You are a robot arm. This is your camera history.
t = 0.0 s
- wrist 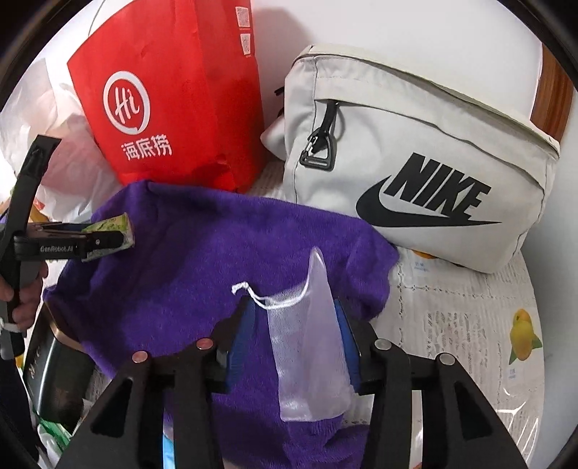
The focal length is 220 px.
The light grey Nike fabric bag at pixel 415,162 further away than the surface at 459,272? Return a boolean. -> False
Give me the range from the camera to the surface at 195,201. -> About 23.3 cm.
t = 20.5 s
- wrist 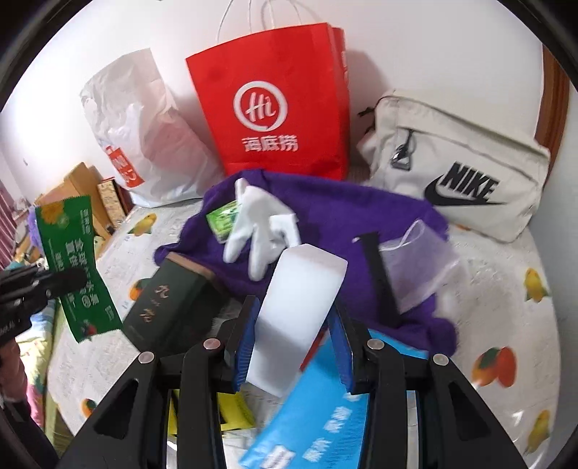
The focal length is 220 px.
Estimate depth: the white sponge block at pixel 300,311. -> About 9.5 cm.
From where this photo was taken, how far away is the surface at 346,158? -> About 35.3 cm.
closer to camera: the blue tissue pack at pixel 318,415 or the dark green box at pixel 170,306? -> The blue tissue pack.
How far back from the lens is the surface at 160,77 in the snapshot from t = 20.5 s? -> About 25.0 cm.
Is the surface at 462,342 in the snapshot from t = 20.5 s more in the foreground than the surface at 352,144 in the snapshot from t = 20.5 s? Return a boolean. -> True
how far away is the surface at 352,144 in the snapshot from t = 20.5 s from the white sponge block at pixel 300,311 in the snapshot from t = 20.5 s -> About 38.3 cm.
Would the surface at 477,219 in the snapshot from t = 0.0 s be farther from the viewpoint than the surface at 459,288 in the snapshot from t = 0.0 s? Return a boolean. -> False
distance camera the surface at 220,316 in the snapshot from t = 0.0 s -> About 17.5 cm.
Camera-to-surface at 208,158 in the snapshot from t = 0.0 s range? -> About 20.6 cm.
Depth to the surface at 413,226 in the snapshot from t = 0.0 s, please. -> About 17.6 cm.
